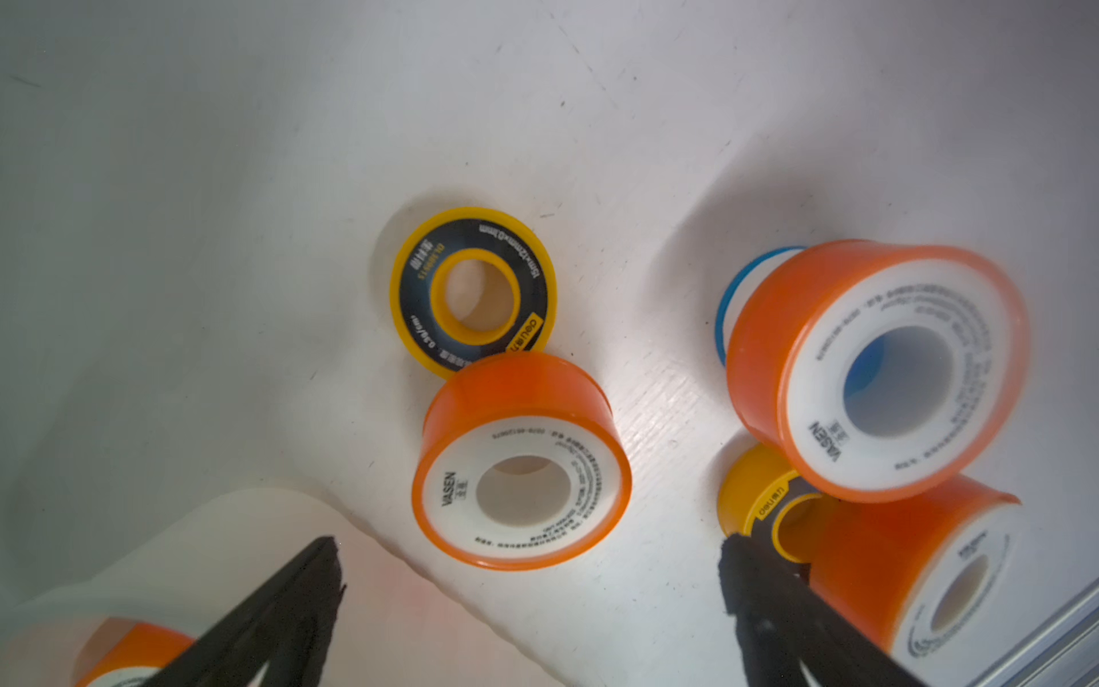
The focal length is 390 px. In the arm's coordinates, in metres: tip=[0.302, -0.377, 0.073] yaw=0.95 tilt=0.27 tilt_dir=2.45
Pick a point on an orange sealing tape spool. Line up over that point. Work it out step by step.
Orange sealing tape spool: pixel (509, 511)
Spot straight below the gripper: (541, 469)
Gap right in the picture ≈ -0.011 m
Gap up in the picture ≈ -0.012 m
Picture right, in the arm's axes = (cos(yaw), sin(yaw)) = (cos(0.95), sin(0.95)) = (0.582, 0.813)
Picture up, in the arm's axes = (-sin(yaw), cos(yaw)) = (-0.813, 0.582)
Move = gap right × picture right + gap up × picture up = -0.011 × (0.582, 0.813) + (-0.012) × (-0.813, 0.582) = (0.003, -0.016) m
Goal = tip + move = (0.302, -0.377) + (0.003, -0.016) = (0.305, -0.393) m
Length of the move = √(0.003² + (-0.016)²) = 0.016 m
Already lined up (within 0.02 m)? 0.016 < 0.02, so yes
